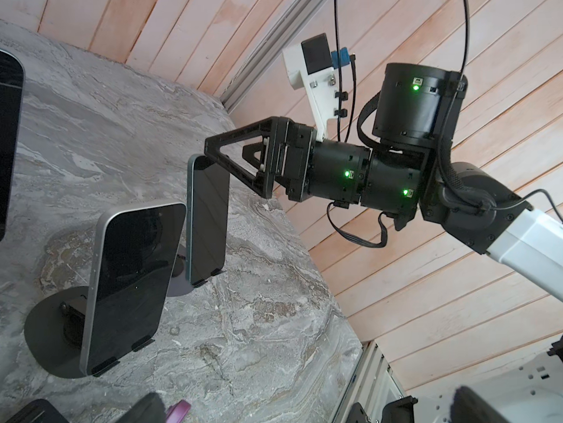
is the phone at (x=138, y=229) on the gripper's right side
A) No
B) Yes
A)
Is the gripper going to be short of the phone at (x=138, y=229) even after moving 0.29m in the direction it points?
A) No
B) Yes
A)
